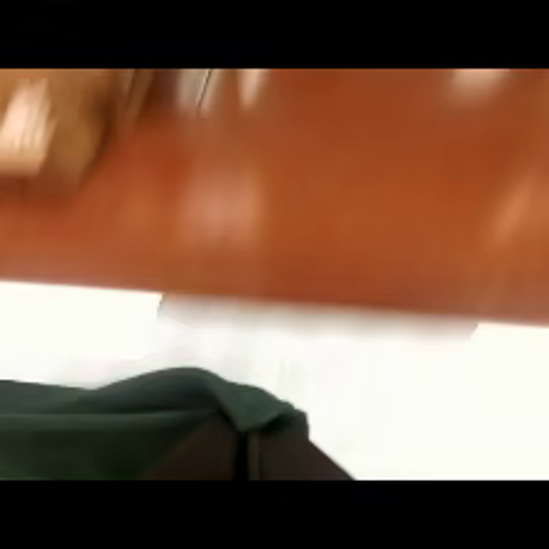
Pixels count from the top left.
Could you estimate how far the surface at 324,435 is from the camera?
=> ~67.4cm.
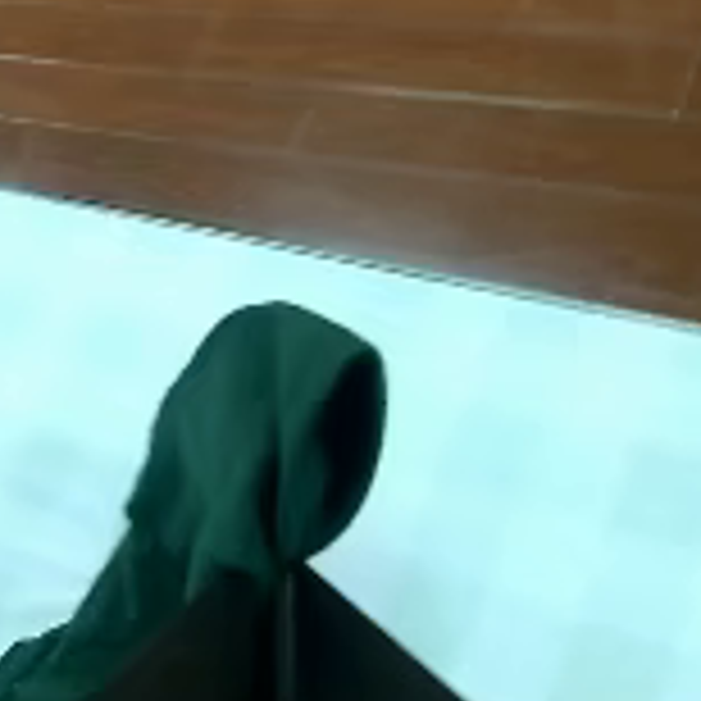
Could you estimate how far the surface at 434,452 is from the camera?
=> ~48.2cm.
